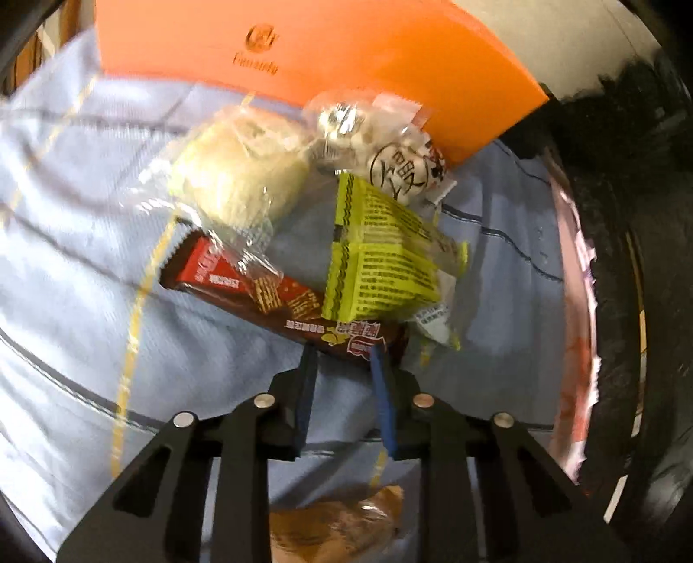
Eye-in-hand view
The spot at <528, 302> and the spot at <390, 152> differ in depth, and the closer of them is the spot at <390, 152>.
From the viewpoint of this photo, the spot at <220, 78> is 0.118 m away.
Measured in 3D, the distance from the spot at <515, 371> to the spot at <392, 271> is 0.165 m.
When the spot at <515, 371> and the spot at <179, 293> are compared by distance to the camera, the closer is the spot at <179, 293>.
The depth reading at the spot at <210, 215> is 0.089 m.
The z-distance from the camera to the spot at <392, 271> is 0.101 m.
